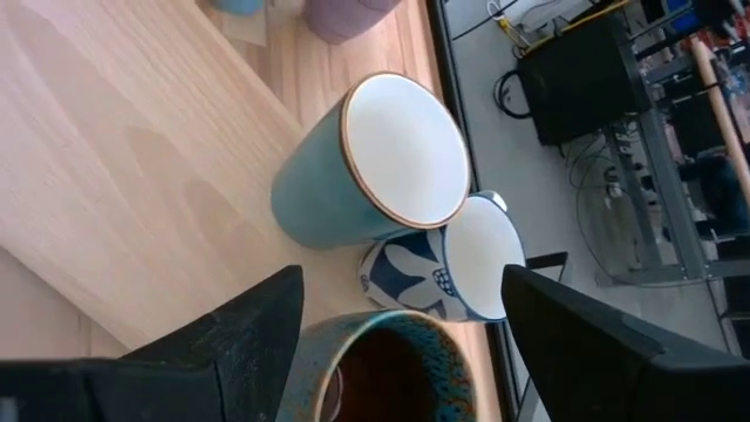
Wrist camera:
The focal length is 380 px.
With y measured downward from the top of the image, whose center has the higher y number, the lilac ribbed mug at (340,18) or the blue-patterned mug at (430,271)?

The blue-patterned mug

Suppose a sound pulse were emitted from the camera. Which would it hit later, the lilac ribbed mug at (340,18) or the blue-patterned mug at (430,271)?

The lilac ribbed mug

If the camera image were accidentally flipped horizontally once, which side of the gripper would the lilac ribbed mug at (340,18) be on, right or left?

Right

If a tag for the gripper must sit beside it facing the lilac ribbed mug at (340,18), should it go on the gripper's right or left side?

Left

